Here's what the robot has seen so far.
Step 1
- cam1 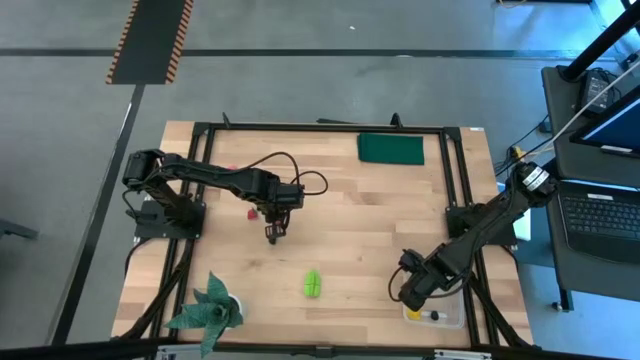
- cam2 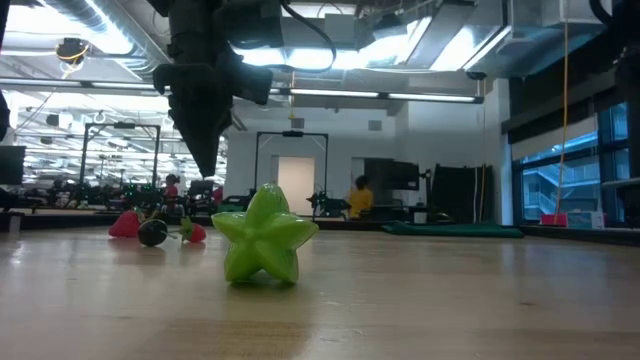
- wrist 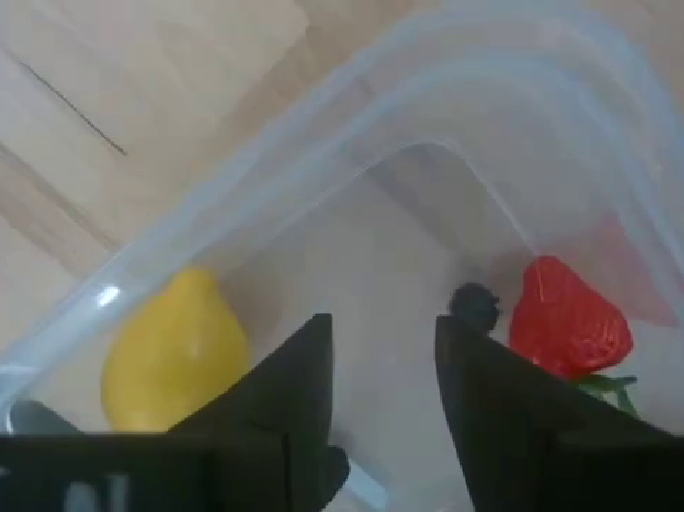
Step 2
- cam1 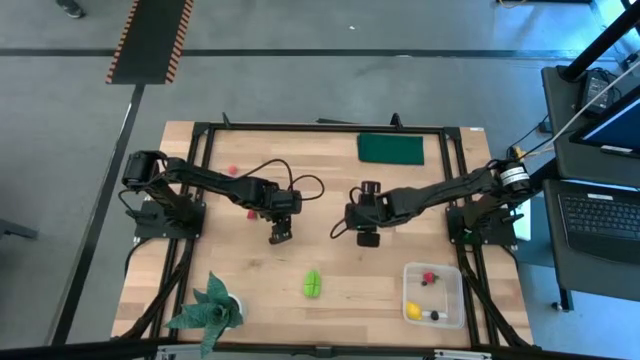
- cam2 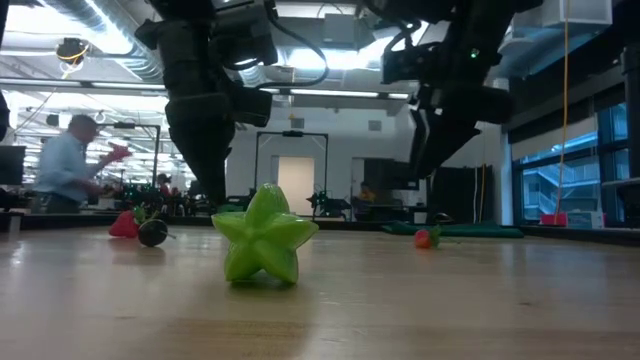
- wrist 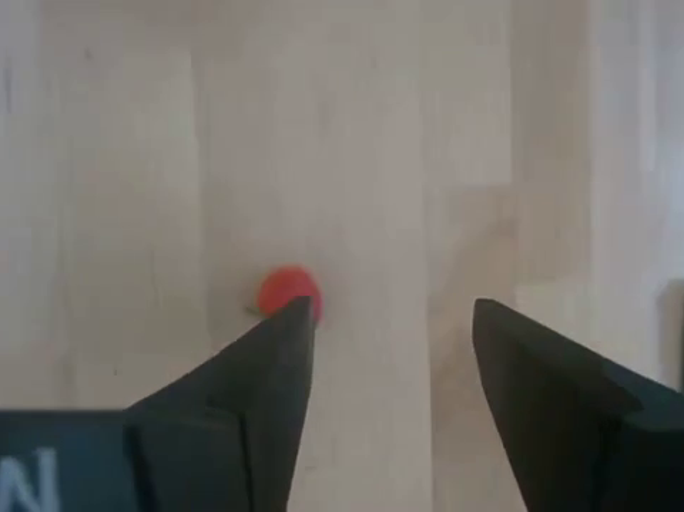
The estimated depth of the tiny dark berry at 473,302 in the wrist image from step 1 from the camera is 0.147m.
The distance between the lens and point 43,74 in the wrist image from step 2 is 0.156m.
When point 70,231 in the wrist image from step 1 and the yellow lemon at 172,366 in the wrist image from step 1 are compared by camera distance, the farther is point 70,231 in the wrist image from step 1.
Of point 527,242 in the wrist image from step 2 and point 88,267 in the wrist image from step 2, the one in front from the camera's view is point 88,267 in the wrist image from step 2.
